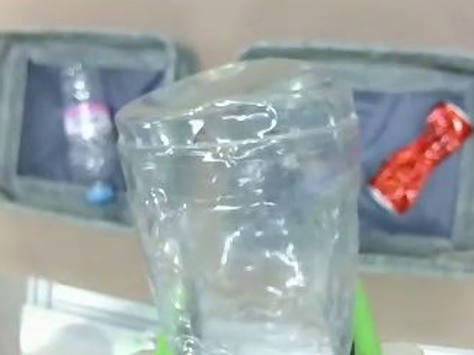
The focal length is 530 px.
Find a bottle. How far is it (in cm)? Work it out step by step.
Location: (87, 117)
Edges: (80, 65), (100, 203)
Apparent size = √((100 - 80)² + (203 - 65)²) = 139 px
Actual size ≈ 17.7 cm
Depth = focal length · actual size / apparent size = 530 · 17.7 / 139 = 67.5 cm
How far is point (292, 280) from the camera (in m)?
0.11
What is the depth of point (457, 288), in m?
0.57
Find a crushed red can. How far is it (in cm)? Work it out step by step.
Location: (397, 184)
Edges: (381, 203), (460, 110)
Apparent size = √((460 - 381)² + (203 - 110)²) = 122 px
Actual size ≈ 12.7 cm
Depth = focal length · actual size / apparent size = 530 · 12.7 / 122 = 55.2 cm
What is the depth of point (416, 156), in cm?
53.3
